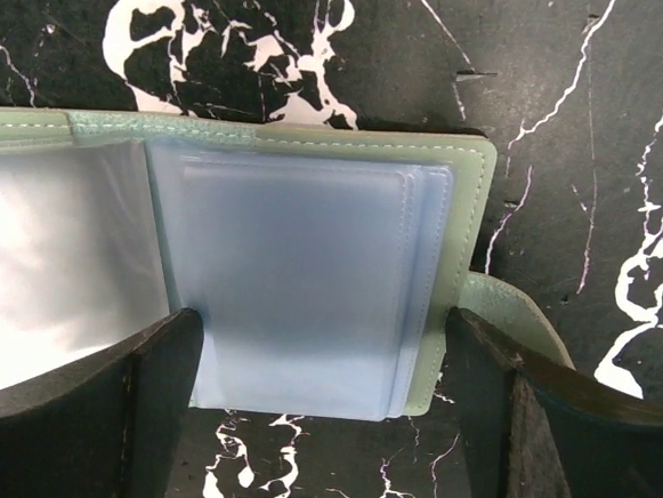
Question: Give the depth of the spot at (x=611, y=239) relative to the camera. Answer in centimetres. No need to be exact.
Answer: 14

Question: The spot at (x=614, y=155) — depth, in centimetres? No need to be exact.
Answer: 12

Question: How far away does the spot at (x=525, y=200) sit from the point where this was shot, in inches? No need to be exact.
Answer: 5

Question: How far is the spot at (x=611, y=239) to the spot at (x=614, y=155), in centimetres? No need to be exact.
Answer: 3

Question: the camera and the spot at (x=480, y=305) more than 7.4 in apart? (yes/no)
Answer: No

